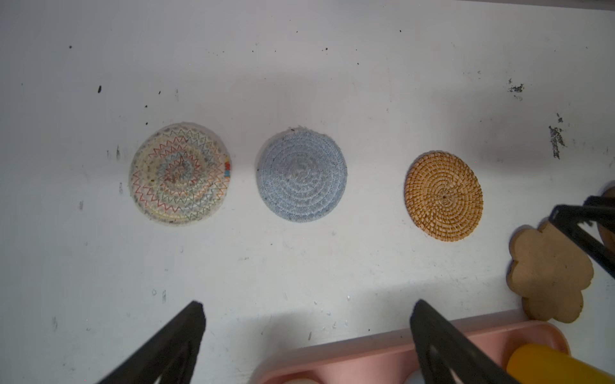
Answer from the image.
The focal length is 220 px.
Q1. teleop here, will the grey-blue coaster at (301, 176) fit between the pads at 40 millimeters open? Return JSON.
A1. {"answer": false}

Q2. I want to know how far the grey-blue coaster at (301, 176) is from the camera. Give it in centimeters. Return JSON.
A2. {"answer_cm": 25.5}

